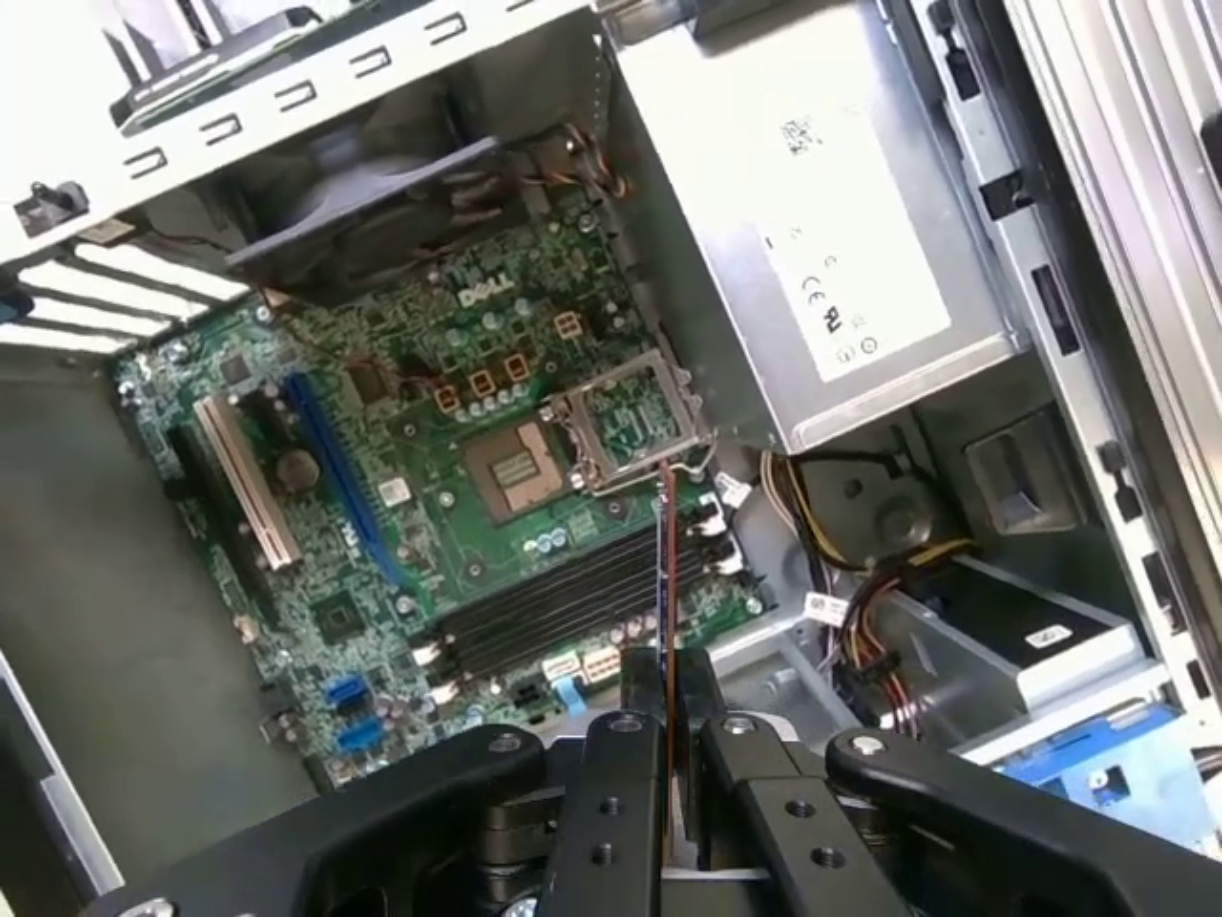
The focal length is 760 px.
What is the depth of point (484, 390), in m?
0.359
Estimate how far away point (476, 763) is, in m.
0.103
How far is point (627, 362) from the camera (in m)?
0.341
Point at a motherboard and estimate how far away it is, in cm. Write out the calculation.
Pixel: (409, 472)
Opposite edges: (220, 590), (685, 386)
Apparent size = sqrt((685 - 220)^2 + (590 - 386)^2) = 508 px
Physical size ≈ 24.6 cm
Distance = focal length * physical size / apparent size = 760 * 24.6 / 508 = 36.8 cm
